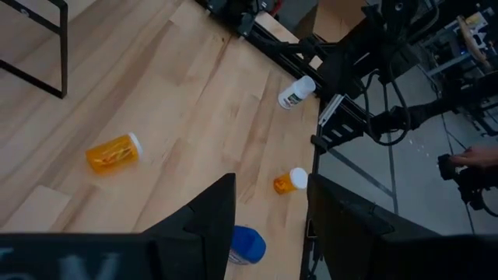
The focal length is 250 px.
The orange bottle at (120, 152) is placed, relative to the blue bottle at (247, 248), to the left in this shot.
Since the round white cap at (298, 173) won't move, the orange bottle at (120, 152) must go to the right in the image to meet it.
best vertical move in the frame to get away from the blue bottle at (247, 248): up
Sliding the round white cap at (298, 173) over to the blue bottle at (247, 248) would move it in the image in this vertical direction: down.
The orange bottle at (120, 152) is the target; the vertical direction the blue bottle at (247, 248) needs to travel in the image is up.
